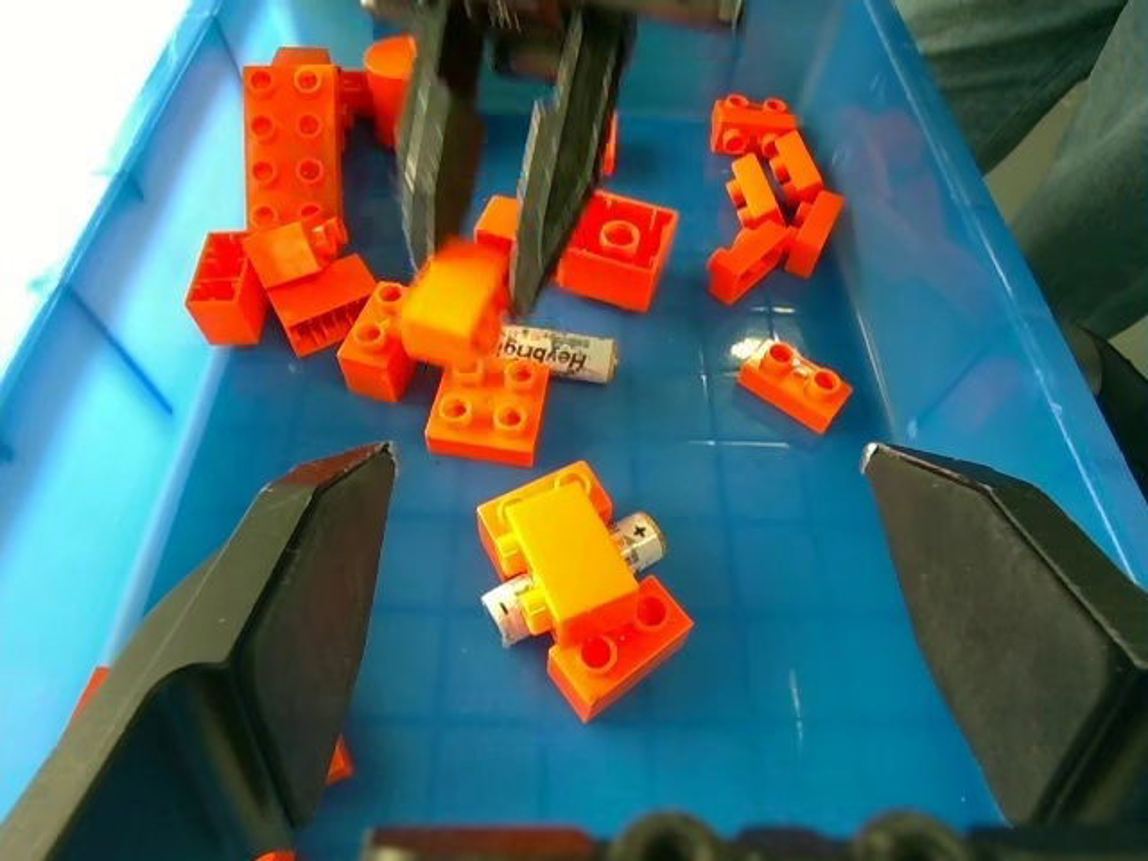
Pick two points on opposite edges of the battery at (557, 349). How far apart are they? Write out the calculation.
Physical span ≈ 1.3 cm
Edges: (554, 375), (560, 333)
Span in pixels = sqrt((560 - 554)^2 + (375 - 333)^2) = 42 px
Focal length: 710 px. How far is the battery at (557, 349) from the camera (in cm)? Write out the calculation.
Depth = focal length * physical span / span in pixels = 710 * 1.3 / 42 = 22.0 cm
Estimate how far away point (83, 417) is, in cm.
15.9
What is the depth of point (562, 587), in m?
0.147
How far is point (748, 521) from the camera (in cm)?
19.8
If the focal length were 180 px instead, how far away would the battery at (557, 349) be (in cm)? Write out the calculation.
Depth = focal length * physical span / span in pixels = 180 * 1.3 / 42 = 5.6 cm
